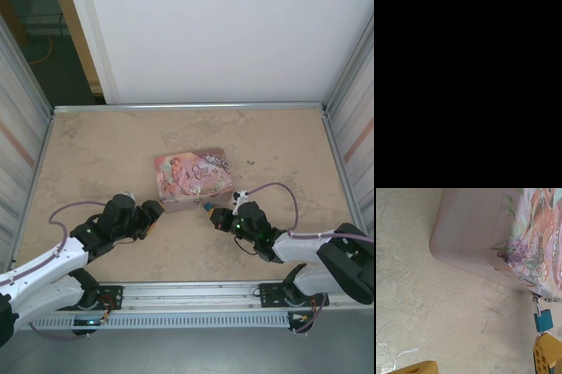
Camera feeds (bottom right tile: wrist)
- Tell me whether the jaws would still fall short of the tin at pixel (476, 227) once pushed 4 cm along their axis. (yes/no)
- Yes.
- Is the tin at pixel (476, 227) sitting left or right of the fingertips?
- The tin at pixel (476, 227)? left.
